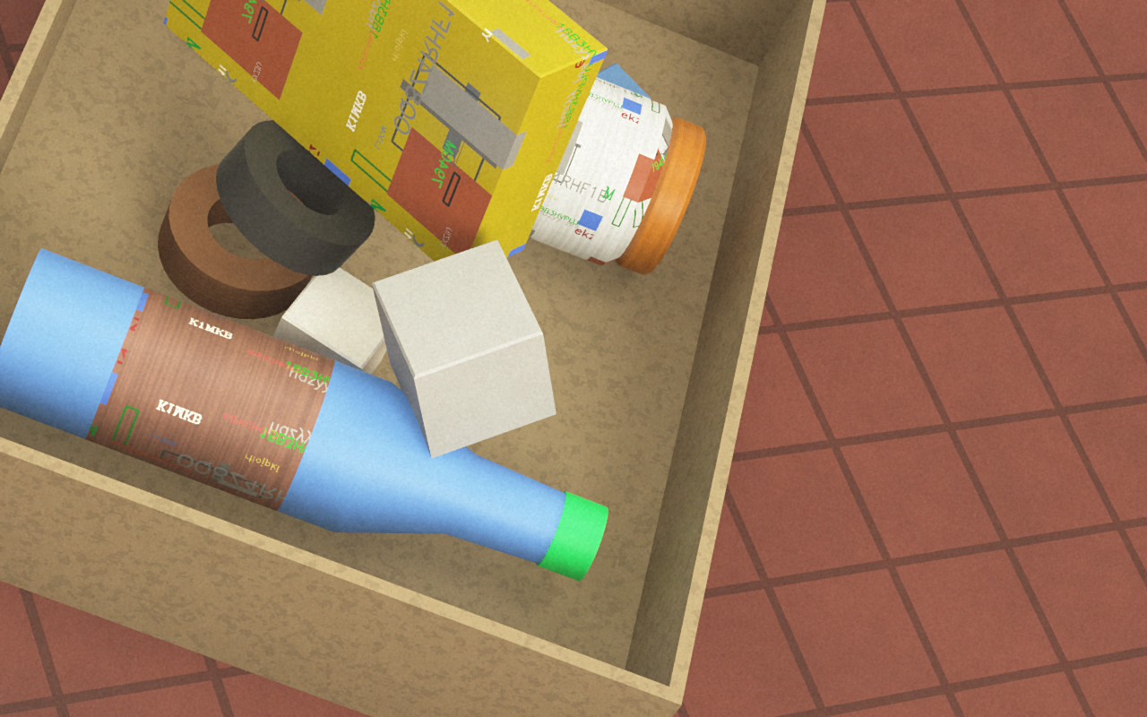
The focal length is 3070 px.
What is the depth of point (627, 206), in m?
1.233
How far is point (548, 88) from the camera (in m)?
1.101
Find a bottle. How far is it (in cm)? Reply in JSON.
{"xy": [264, 420], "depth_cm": 111.1}
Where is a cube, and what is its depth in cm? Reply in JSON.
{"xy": [465, 348], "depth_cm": 109.8}
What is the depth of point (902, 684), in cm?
121.4
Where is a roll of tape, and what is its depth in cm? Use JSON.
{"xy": [279, 215], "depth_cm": 115.1}
